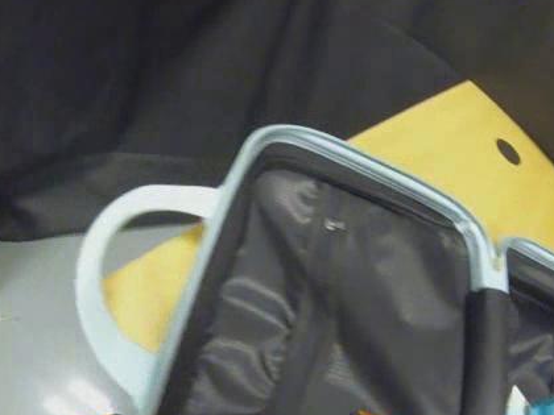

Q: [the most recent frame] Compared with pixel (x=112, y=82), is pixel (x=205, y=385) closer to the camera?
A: Yes
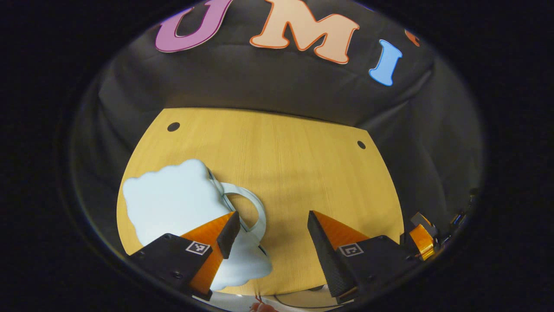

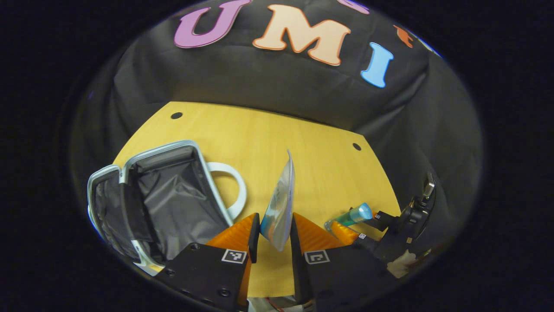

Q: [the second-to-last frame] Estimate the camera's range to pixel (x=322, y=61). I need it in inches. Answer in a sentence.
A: The distance from the camera to pixel (x=322, y=61) is 13.5 inches.
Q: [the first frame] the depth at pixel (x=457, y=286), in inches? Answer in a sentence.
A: The picture puts pixel (x=457, y=286) at a depth of 11.8 inches.
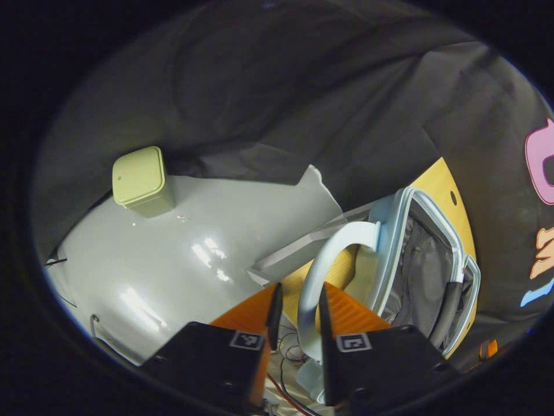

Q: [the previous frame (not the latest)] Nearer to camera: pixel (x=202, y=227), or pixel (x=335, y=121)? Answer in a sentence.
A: Measured from the camera, the closer of pixel (x=202, y=227) and pixel (x=335, y=121) is pixel (x=202, y=227).
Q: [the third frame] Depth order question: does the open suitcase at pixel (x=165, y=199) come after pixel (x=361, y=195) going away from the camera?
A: No
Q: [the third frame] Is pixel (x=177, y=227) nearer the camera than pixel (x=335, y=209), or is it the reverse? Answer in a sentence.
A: In the comparison between pixel (x=177, y=227) and pixel (x=335, y=209), the closer to the camera is pixel (x=177, y=227).
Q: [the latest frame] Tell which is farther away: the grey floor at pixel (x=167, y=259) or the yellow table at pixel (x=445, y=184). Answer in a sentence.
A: As for the grey floor at pixel (x=167, y=259) and the yellow table at pixel (x=445, y=184), the farther away is the grey floor.
